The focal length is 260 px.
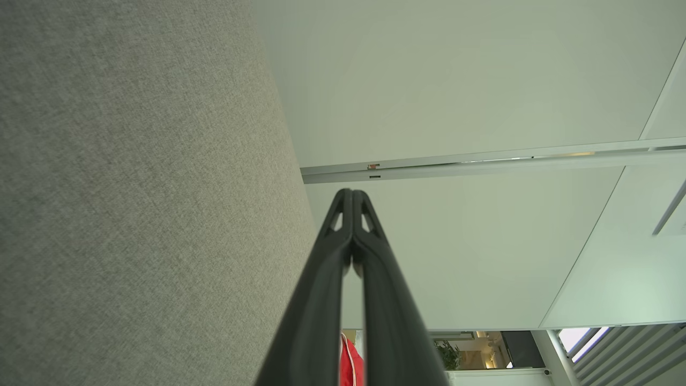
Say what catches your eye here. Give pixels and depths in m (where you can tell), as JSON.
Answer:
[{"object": "metal rail", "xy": [484, 165], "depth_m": 0.729}, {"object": "leafy plant", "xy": [447, 353]}]

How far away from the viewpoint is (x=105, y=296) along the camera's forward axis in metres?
0.125

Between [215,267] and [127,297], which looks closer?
[127,297]

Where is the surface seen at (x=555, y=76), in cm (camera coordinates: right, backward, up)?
(49.0, -58.5, 25.3)

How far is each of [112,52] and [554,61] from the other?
0.770m

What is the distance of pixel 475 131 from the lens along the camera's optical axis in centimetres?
66.4

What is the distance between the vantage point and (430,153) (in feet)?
2.362

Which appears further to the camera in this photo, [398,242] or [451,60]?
[398,242]

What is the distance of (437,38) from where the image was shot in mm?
573

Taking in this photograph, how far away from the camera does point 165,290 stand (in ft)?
0.520

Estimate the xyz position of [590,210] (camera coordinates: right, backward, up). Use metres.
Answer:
(0.776, -0.793, -0.076)

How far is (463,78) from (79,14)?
66.0cm

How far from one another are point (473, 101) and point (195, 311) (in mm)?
671

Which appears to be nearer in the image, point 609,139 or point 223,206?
point 223,206

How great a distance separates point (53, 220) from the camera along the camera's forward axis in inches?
4.14

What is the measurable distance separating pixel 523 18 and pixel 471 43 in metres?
0.112

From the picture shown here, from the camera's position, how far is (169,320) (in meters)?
0.159

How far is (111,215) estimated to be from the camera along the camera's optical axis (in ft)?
0.423
